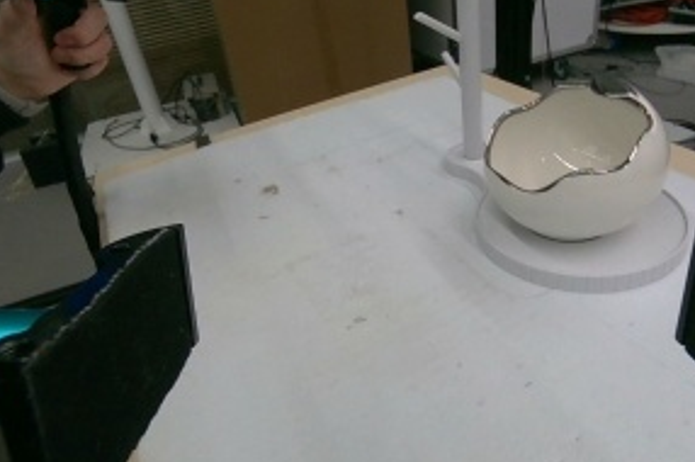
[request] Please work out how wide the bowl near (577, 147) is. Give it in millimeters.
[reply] Roughly 125 mm.
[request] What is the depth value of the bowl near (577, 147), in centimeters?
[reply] About 43.3 cm.
